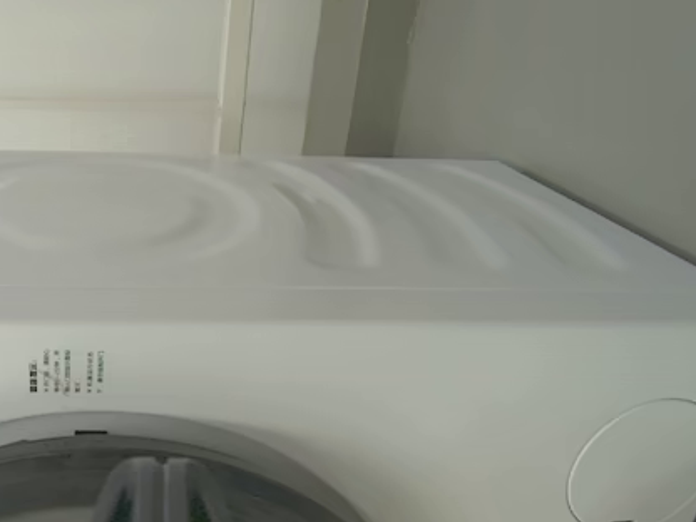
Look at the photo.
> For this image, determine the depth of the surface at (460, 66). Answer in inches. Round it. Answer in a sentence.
It's about 40 inches away.
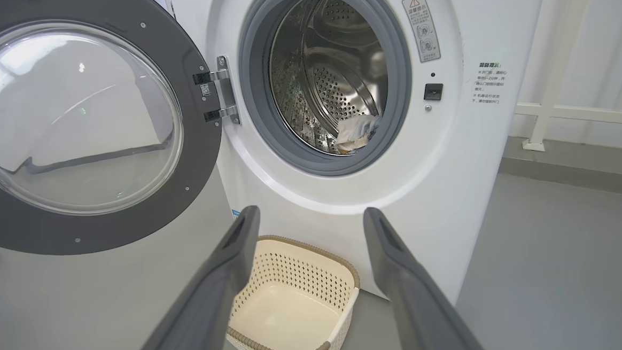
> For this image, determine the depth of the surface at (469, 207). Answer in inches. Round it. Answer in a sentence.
It's about 14 inches away.
